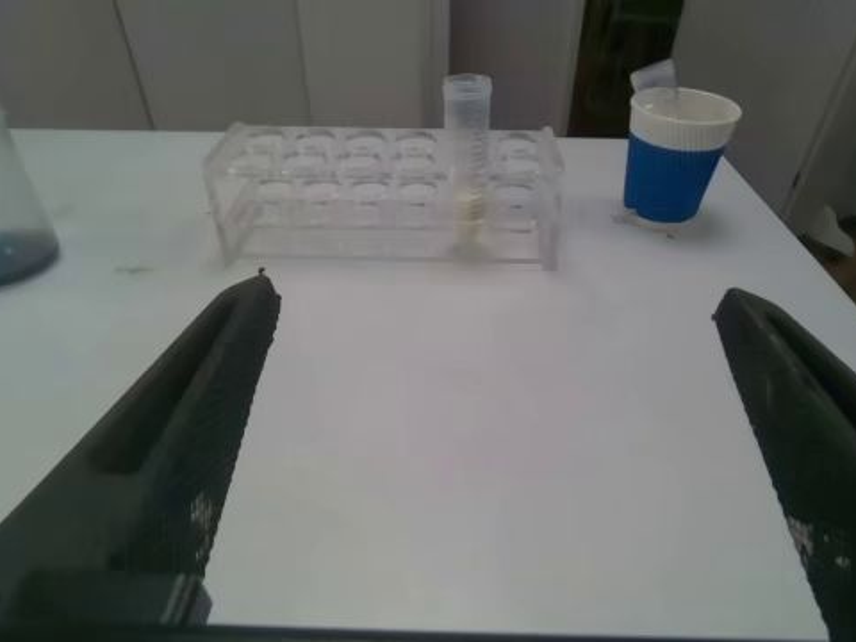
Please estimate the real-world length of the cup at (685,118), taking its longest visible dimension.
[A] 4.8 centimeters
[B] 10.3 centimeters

[B]

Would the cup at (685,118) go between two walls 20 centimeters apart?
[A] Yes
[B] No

[A]

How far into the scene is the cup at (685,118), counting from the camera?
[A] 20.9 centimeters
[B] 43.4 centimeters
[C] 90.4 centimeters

[B]

